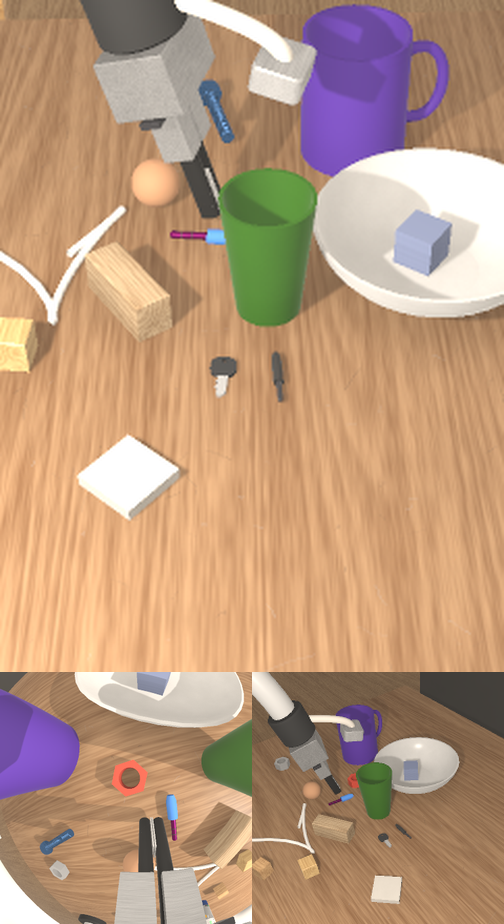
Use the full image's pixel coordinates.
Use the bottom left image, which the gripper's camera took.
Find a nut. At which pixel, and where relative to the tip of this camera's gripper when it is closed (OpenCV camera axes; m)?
(117,778), offset (-0.036, -0.047, -0.008)

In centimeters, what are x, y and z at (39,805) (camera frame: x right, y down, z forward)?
(-13.8, 1.2, 15.7)

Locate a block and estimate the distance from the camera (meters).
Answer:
(230,839), 0.103 meters

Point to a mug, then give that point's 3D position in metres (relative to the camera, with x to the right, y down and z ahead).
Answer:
(29, 753), at (-0.070, -0.031, 0.063)

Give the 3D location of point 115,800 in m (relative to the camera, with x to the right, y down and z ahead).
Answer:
(-0.013, 0.003, 0.139)

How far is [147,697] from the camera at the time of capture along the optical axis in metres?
0.105

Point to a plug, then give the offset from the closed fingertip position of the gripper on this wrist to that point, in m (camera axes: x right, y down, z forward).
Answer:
(172, 814), offset (0.023, -0.010, -0.003)

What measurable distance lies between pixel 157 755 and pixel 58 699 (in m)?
0.176

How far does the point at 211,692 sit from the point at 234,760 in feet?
0.376

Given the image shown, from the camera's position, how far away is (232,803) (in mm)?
119

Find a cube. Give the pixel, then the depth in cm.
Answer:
(153,681), 8.1 cm

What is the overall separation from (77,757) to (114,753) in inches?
1.79

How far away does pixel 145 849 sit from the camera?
86 mm

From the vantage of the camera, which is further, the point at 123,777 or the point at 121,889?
the point at 123,777

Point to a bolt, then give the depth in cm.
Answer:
[55,842], 14.6 cm

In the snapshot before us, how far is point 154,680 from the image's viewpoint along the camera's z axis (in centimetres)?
7.9

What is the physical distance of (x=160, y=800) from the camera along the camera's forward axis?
0.132m

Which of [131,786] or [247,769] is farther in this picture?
[131,786]

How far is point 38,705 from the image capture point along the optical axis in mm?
126

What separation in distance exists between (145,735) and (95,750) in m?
0.060

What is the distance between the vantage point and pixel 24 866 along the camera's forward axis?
147.6 cm

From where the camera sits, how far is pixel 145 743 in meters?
0.122
